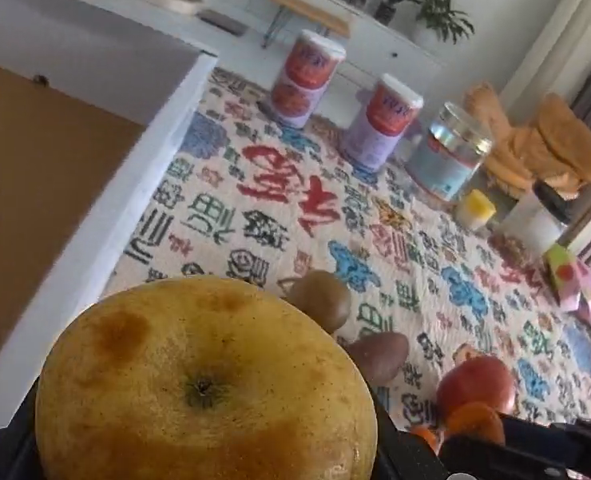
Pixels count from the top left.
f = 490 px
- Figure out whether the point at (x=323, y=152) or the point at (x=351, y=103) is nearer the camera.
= point at (x=323, y=152)
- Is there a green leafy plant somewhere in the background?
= Yes, there is.
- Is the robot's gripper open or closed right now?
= The gripper looks open, with its dark parts spread apart on either side of the big yellow fruit.
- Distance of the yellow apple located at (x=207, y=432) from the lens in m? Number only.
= 0.07
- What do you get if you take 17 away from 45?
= 28
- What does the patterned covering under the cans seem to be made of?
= It seems to be made of woven fabric.
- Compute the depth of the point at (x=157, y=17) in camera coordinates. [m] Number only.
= 2.25
